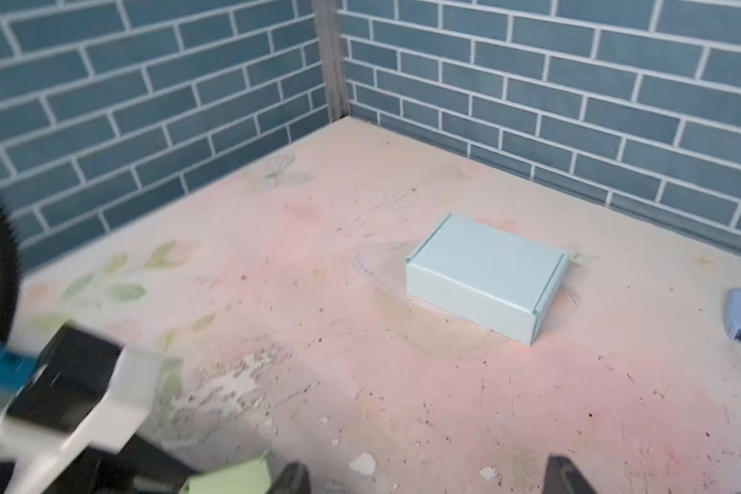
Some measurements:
Say whether the arm needs to shift left or right to align with the folded light blue box @ 483,278.
[a] left
[b] right
b
Is the folded light blue box @ 483,278 still farther away than 8 inches along the line the tool tip is pointing?
[a] Yes
[b] No
a
